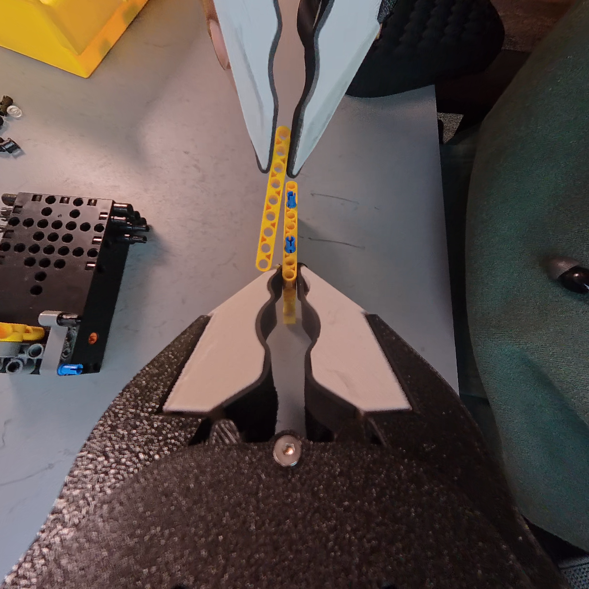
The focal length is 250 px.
(1) Which object lies further away from the lens, the surface at 513,266 or the surface at 186,229? Answer in a sentence.
Solution: The farther one is the surface at 186,229.
(2) how far between the surface at 106,248 and the surface at 416,240
Answer in a sentence.
Solution: My estimate is 21.1 centimetres.
(3) What's the straight distance from the surface at 389,529 over to the surface at 278,90? Answer in a sentence.
Solution: It comes to 27.5 centimetres.
(4) how far away is the surface at 188,418 from the camera in this shot
Tell me briefly.
Solution: Around 6.2 centimetres.
(5) Who is nearer to the camera, the surface at 278,90 or the surface at 106,248? Answer in a sentence.
Solution: It looks like the surface at 106,248 is nearer.
